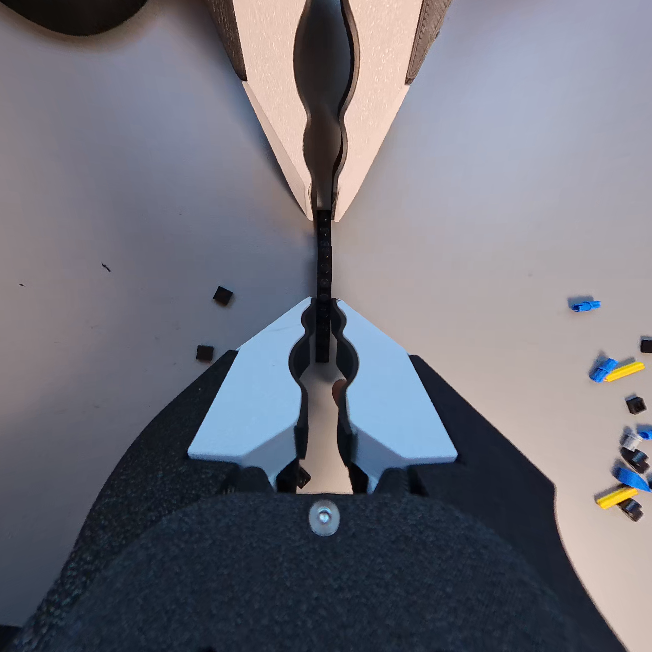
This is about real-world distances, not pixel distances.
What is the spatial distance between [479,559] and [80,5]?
269 millimetres

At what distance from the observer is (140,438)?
6.9 centimetres

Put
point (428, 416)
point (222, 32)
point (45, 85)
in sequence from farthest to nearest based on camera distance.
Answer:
point (45, 85)
point (222, 32)
point (428, 416)

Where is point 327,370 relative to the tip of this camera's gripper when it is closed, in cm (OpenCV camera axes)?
(0.1, 4.0, 0.6)

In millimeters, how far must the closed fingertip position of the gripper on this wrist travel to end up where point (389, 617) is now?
127

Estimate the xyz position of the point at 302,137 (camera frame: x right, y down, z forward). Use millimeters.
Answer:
(-10, -80, 116)

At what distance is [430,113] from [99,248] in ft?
0.67

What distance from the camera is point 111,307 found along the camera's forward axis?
6.01 inches

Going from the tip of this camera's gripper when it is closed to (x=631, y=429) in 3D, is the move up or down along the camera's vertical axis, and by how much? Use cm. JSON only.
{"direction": "down", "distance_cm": 7.7}

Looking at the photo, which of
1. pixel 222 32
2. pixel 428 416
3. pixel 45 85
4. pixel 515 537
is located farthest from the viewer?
pixel 45 85

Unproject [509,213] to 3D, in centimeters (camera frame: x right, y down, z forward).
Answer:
(10.9, -6.7, 16.2)

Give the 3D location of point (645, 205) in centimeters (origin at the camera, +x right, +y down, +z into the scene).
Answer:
(19.2, -7.2, 16.5)

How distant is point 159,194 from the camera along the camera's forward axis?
153 mm

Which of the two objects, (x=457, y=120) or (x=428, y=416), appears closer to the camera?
(x=428, y=416)

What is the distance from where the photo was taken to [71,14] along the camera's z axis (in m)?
0.14

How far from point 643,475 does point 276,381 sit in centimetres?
23.6

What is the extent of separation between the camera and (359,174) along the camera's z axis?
0.13 metres

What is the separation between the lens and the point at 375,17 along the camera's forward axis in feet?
0.30

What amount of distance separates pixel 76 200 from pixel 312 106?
14.2cm

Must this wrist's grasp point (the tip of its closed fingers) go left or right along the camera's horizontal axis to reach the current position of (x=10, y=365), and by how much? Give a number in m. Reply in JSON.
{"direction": "left", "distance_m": 0.173}

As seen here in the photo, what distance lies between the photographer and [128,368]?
15.3 centimetres

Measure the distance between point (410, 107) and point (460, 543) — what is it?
0.20 metres

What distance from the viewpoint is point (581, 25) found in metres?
0.16

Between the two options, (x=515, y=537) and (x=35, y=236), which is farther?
(x=35, y=236)

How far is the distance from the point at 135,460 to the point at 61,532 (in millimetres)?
162

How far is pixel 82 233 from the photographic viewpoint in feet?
0.50
